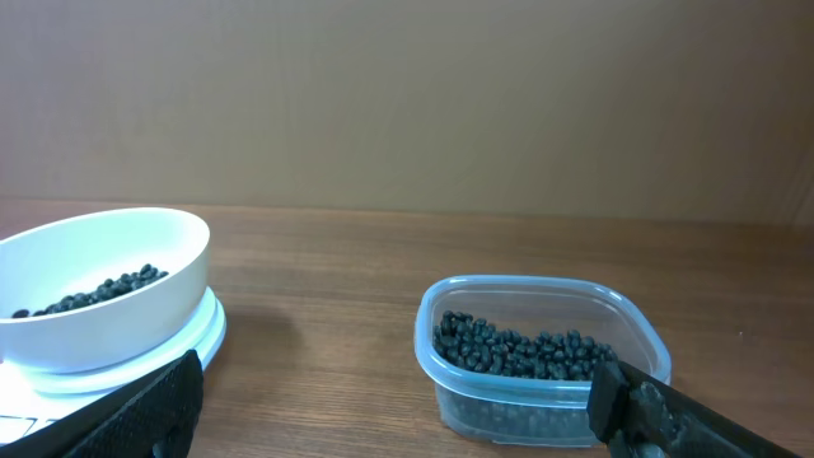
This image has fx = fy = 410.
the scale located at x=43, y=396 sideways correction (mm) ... 251 left
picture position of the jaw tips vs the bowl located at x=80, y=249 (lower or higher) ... lower
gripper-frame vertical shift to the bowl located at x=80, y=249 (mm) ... 98 down
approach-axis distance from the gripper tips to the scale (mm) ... 137
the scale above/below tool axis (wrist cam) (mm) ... 154 down
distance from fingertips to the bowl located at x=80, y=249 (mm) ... 395
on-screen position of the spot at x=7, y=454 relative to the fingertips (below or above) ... below
